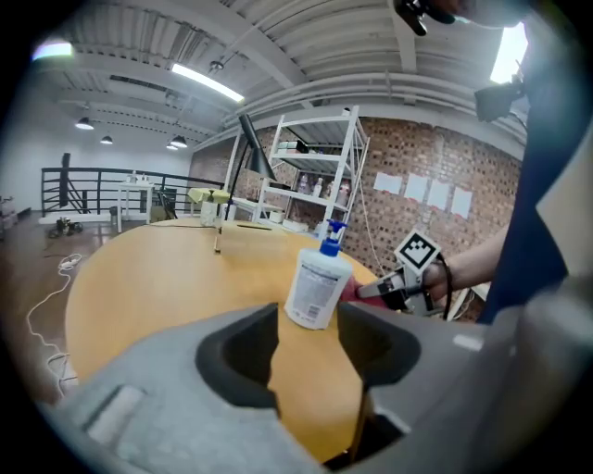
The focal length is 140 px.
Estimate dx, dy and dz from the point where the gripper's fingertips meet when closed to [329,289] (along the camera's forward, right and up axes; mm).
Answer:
(95, 33, -31)

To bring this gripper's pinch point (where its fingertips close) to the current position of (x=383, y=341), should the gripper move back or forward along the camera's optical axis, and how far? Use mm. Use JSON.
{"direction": "back", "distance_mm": 60}

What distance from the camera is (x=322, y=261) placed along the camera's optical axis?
20.0 centimetres

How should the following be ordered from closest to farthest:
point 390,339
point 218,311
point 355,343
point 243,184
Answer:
point 390,339 < point 355,343 < point 218,311 < point 243,184

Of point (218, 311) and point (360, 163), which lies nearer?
point (218, 311)

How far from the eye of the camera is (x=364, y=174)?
153.0 centimetres

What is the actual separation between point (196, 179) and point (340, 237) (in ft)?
10.720

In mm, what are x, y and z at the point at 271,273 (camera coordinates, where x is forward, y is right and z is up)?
(378, -89, -109)

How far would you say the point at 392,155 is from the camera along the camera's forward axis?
4.364ft

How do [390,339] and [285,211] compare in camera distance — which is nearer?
[390,339]

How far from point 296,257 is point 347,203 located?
132.2 centimetres

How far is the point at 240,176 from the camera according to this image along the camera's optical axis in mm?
2920

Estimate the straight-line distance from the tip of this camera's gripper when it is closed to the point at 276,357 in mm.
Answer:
140

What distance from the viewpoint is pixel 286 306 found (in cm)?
24.7

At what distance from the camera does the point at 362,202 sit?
156.8 centimetres

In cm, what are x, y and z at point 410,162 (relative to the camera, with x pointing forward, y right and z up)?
(122.5, 121.6, 81.6)

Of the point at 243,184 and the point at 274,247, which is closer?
the point at 274,247

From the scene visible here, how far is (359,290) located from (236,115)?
3.931 m

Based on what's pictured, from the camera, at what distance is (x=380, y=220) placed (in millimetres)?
1473

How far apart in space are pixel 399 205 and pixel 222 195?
261.7cm

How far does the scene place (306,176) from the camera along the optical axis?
141.1 centimetres

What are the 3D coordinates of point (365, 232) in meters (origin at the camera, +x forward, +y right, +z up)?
(1.571, 0.747, 0.024)

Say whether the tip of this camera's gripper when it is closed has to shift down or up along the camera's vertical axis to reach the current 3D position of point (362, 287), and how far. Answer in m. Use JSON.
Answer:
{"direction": "down", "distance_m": 0.067}

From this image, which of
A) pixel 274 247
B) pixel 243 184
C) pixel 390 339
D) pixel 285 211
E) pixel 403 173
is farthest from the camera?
pixel 243 184

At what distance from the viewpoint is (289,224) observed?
156.0cm

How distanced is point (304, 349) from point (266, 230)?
37.7 centimetres

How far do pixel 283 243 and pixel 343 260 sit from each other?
1.056 feet
